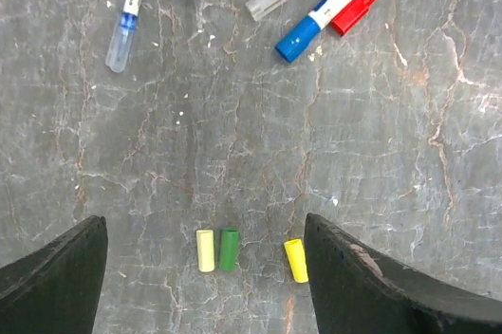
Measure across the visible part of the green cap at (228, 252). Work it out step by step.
Actual span ≈ 3.2 cm
Edge pixels: (227, 271), (230, 229)
Span in pixels = √((230 − 227)² + (271 − 229)²) = 42 px
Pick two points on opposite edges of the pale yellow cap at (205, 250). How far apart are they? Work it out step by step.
Actual span ≈ 3.2 cm
Edge pixels: (204, 229), (207, 271)
Span in pixels = √((207 − 204)² + (271 − 229)²) = 42 px
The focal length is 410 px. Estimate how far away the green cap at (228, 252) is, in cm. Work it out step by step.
Distance from the camera = focal length × actual span / span in pixels = 410 × 3.2 / 42 = 31.2 cm
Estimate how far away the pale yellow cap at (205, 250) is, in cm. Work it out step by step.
Distance from the camera = focal length × actual span / span in pixels = 410 × 3.2 / 42 = 31.2 cm
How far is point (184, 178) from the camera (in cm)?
31.5
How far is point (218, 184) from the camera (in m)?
0.312
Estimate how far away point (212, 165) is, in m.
0.312
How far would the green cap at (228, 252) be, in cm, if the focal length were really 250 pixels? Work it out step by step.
Distance from the camera = focal length × actual span / span in pixels = 250 × 3.2 / 42 = 19.0 cm
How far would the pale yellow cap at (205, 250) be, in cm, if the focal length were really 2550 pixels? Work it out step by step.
Distance from the camera = focal length × actual span / span in pixels = 2550 × 3.2 / 42 = 194.3 cm
